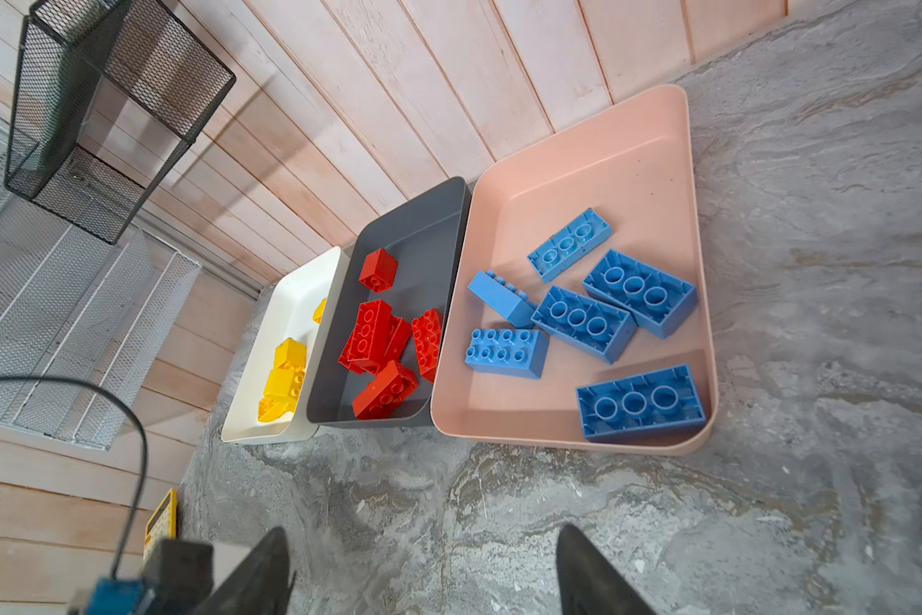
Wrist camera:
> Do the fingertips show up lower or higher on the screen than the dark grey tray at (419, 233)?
Lower.
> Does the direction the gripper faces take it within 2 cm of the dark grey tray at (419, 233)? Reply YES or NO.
NO.
